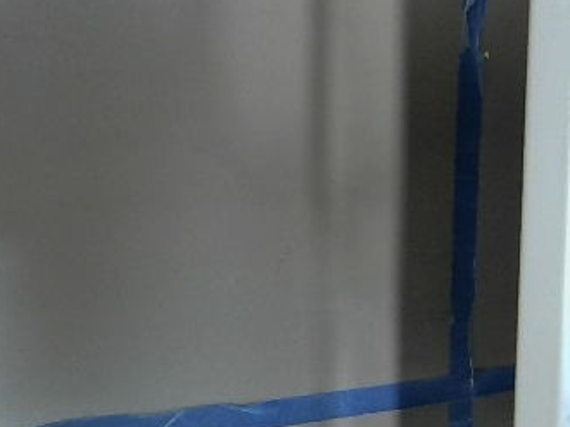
What's the range from the camera to the spot at pixel (19, 33)?
A. 61 mm
B. 95 mm
C. 235 mm
D. 150 mm
Answer:
C
Tell me the distance from the viewpoint to the spot at pixel (168, 158).
A. 257 mm
B. 65 mm
C. 129 mm
Answer:
A
Now determine: the spot at pixel (37, 50) or the spot at pixel (503, 303), which is farther from the camera?
A. the spot at pixel (37, 50)
B. the spot at pixel (503, 303)
Answer:
B
